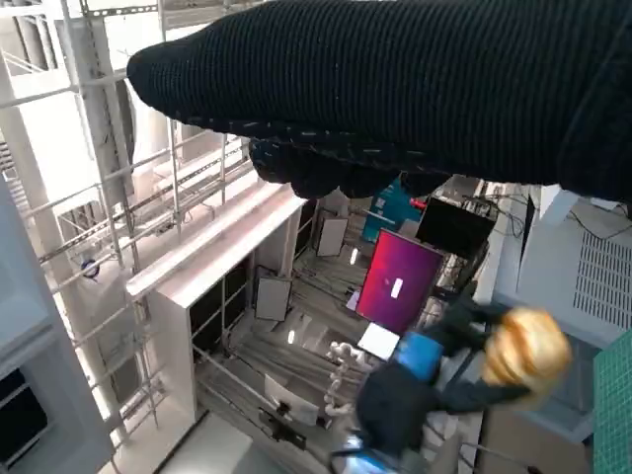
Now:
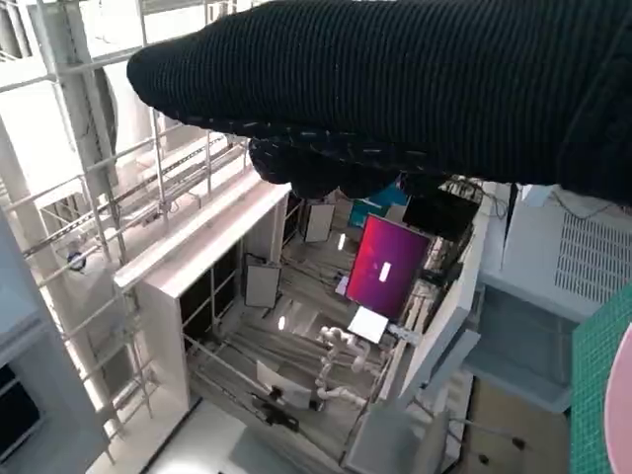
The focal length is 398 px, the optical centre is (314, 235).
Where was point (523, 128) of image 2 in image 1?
on the gripper
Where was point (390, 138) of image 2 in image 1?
on the gripper
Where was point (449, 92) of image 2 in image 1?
on the gripper
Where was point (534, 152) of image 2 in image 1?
on the gripper
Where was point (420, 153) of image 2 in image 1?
on the gripper
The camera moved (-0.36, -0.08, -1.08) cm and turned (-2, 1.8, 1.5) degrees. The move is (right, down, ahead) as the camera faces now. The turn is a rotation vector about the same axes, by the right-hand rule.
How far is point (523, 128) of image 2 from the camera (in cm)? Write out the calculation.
Match in image 1: it moves with the camera, so can't triangulate
Depth by eye ~ 5.8 cm
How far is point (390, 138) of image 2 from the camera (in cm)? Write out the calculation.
Match in image 1: it moves with the camera, so can't triangulate
Depth by eye ~ 6.7 cm
